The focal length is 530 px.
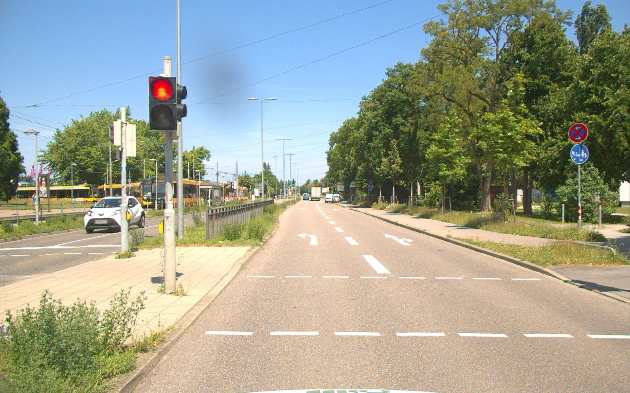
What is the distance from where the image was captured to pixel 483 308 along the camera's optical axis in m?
7.11

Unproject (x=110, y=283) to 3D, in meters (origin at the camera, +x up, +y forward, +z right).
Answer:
(-1.36, 8.35, -3.31)

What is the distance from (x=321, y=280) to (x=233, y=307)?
2547mm

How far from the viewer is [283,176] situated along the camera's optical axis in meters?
70.9

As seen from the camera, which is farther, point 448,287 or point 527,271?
point 527,271

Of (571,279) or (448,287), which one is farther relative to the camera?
(571,279)

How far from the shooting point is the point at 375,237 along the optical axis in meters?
19.0

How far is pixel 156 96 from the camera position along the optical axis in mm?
7468

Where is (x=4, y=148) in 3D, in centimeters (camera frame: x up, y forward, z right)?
(529, 6571, -3914)

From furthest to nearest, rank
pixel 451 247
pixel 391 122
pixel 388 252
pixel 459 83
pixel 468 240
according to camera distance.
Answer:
pixel 391 122
pixel 459 83
pixel 468 240
pixel 451 247
pixel 388 252

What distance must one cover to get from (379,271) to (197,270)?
3.53 metres

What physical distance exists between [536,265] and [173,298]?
7.53 metres

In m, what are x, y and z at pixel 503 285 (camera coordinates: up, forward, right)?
(-1.50, 8.99, 3.12)

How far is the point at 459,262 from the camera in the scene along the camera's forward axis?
1211 centimetres

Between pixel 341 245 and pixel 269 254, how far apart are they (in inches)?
126

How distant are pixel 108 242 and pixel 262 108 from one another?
2579 cm

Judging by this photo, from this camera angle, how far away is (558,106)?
33.7 meters

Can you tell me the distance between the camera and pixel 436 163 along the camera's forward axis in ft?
103

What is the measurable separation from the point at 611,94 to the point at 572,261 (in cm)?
2076

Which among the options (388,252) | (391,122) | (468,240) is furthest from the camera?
(391,122)

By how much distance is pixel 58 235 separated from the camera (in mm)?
22282

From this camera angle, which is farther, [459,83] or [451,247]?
[459,83]

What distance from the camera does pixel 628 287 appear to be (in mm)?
8782
